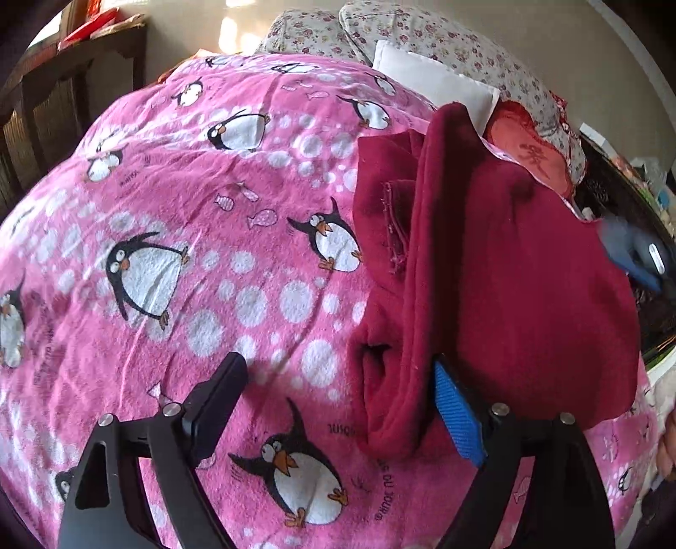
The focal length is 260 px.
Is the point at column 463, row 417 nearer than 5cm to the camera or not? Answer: No
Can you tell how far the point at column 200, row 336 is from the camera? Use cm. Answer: 11.3
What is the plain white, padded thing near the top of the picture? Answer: It looks like a white pillow or cushion.
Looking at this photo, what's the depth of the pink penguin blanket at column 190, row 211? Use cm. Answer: 13.8
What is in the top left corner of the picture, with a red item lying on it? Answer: A dark wooden piece of furniture
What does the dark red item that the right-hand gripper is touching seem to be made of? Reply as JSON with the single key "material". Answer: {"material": "fabric"}
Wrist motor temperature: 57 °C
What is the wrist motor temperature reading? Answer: The wrist motor temperature is 57 °C.
